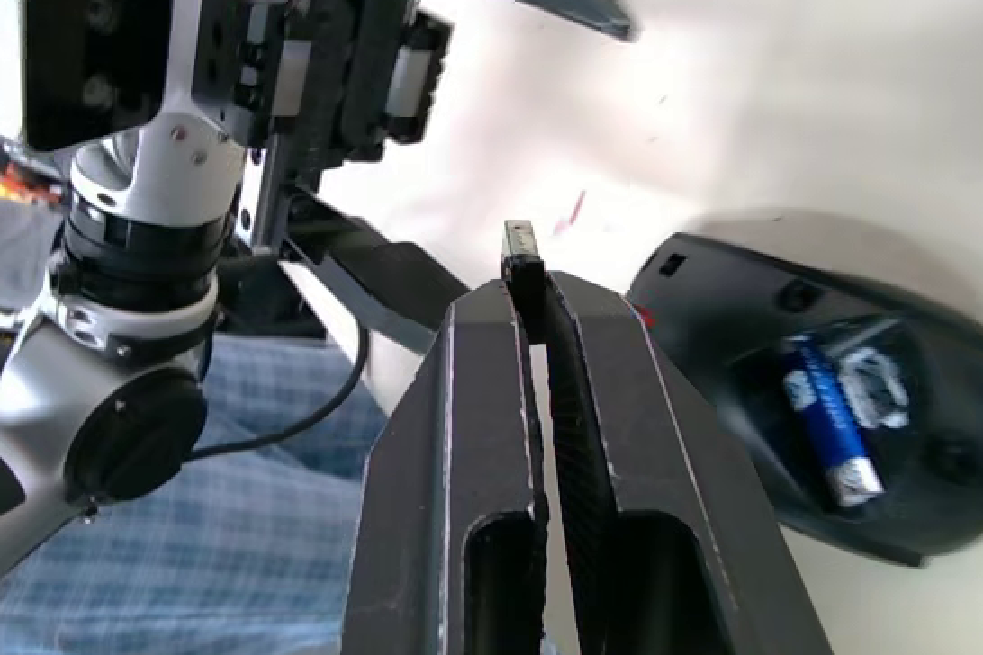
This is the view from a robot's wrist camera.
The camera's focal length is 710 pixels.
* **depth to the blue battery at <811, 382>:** 15.8 centimeters
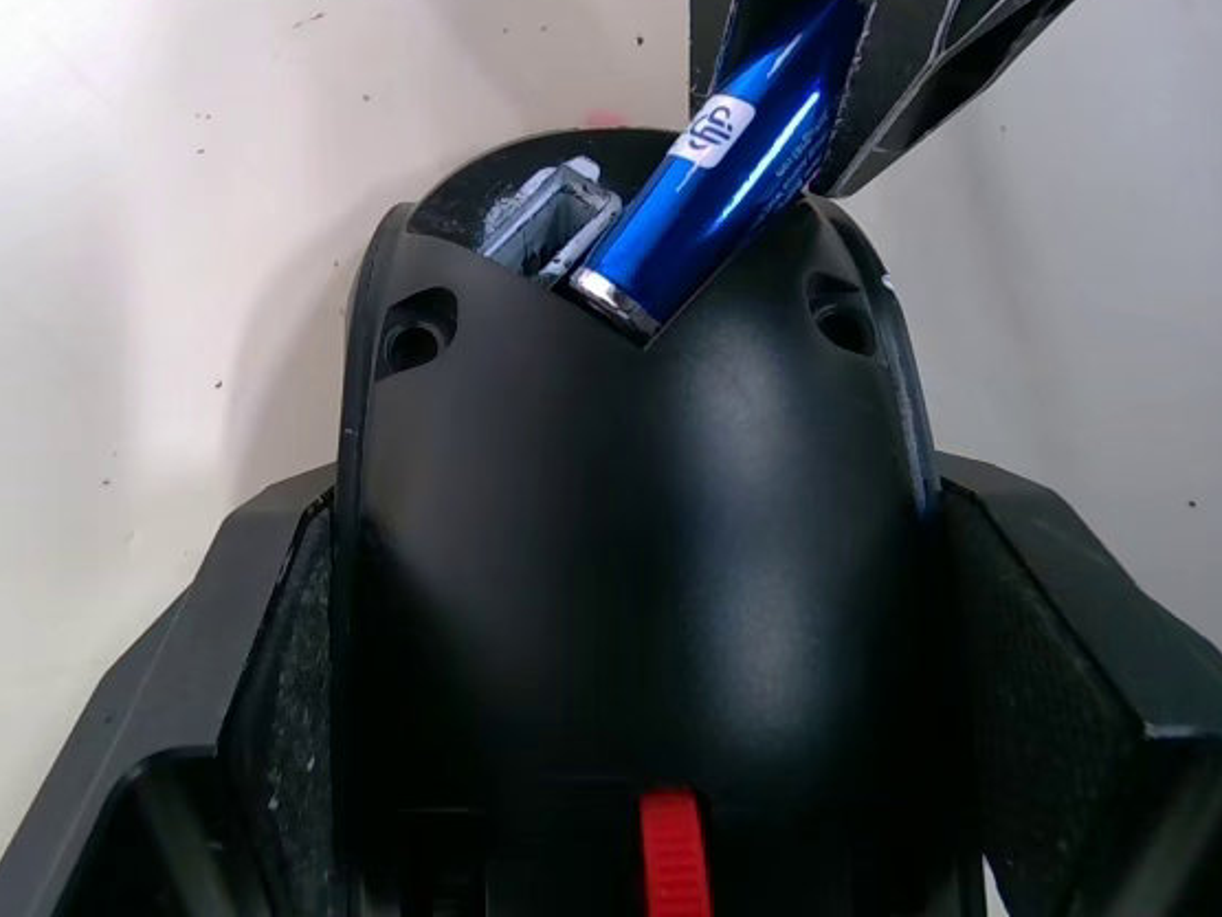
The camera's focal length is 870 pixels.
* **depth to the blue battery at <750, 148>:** 8.7 centimeters
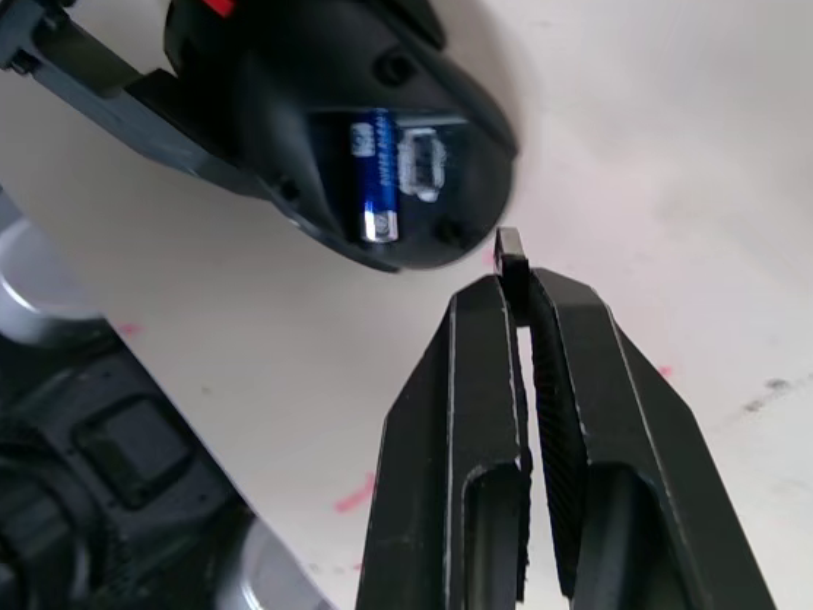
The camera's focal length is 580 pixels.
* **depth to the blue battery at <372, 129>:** 13.5 centimeters
